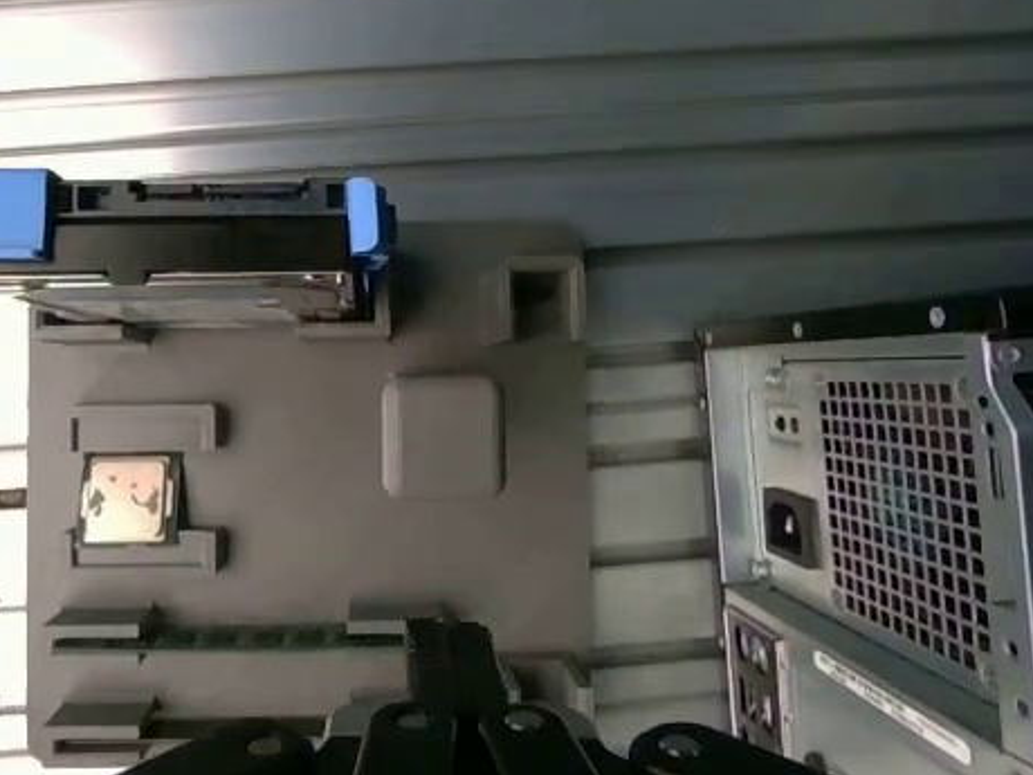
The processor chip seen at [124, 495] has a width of 3.4 cm.
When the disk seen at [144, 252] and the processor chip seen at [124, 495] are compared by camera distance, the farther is the processor chip.
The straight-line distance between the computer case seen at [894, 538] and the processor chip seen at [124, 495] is 25.8 cm.
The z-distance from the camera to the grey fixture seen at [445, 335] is 34.7 cm.
